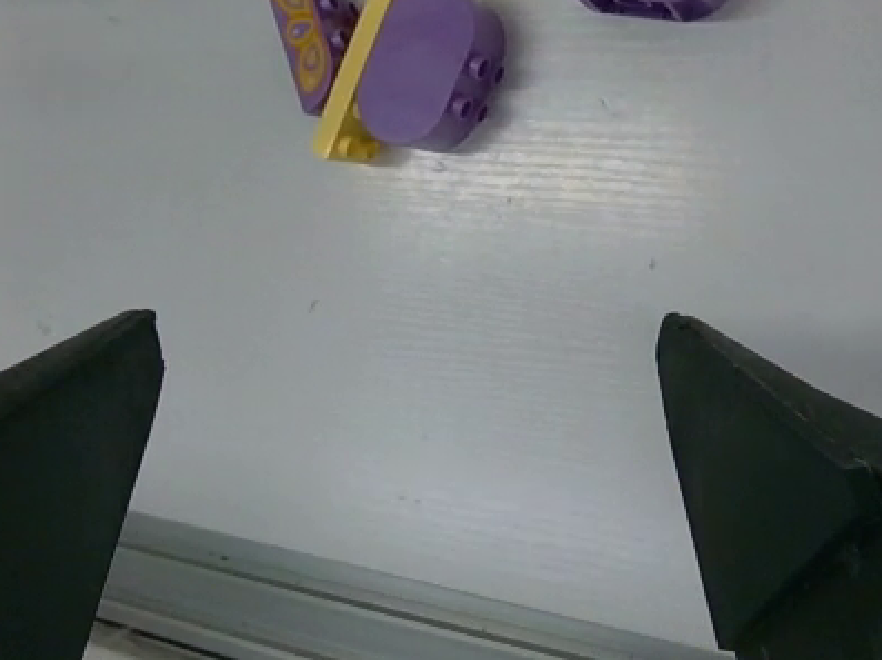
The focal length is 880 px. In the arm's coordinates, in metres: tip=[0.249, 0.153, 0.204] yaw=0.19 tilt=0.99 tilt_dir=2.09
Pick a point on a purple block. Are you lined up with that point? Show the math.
Purple block: at (432, 74)
Where the gripper would land if lowered vertically: (657, 292)
Gap right in the picture ~ -0.073 m
Gap up in the picture ~ 0.080 m
Picture right, in the arm's axes = (cos(yaw), sin(yaw)) = (cos(0.19), sin(0.19)) = (0.982, 0.189)
Picture up, in the arm's axes = (-sin(yaw), cos(yaw)) = (-0.189, 0.982)
Move = gap right * picture right + gap up * picture up = -0.073 * (0.982, 0.189) + 0.080 * (-0.189, 0.982) = (-0.087, 0.065) m
Target = tip + move = (0.249, 0.153) + (-0.087, 0.065) = (0.162, 0.218) m
Distance to move = sqrt((-0.087)**2 + 0.065**2) = 0.109 m
Lined up (within 0.02 m)? 0.109 >= 0.02, so no
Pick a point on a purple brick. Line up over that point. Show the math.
Purple brick: at (314, 16)
Where the gripper would land if lowered vertically: (657, 292)
Gap right in the picture ~ -0.124 m
Gap up in the picture ~ 0.107 m
Picture right, in the arm's axes = (cos(yaw), sin(yaw)) = (cos(0.19), sin(0.19)) = (0.982, 0.189)
Picture up, in the arm's axes = (-sin(yaw), cos(yaw)) = (-0.189, 0.982)
Move = gap right * picture right + gap up * picture up = -0.124 * (0.982, 0.189) + 0.107 * (-0.189, 0.982) = (-0.142, 0.082) m
Target = tip + move = (0.249, 0.153) + (-0.142, 0.082) = (0.107, 0.235) m
Distance to move = sqrt((-0.142)**2 + 0.082**2) = 0.164 m
Already lined up (within 0.02 m)? 0.164 >= 0.02, so no
